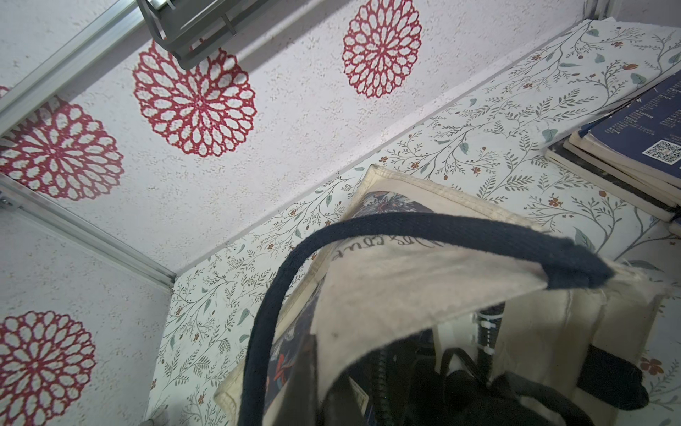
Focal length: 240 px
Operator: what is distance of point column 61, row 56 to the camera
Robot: Maybe 0.338 m.
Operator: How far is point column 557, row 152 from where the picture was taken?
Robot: About 0.347 m from the camera.
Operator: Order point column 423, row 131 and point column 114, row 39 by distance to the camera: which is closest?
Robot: Point column 114, row 39, by the look of it.
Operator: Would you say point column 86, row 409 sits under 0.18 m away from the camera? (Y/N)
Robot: N
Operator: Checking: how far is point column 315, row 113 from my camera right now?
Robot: Looks like 0.519 m.
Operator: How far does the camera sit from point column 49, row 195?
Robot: 0.461 m.
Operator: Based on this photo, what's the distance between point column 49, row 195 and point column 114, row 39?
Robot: approx 0.330 m
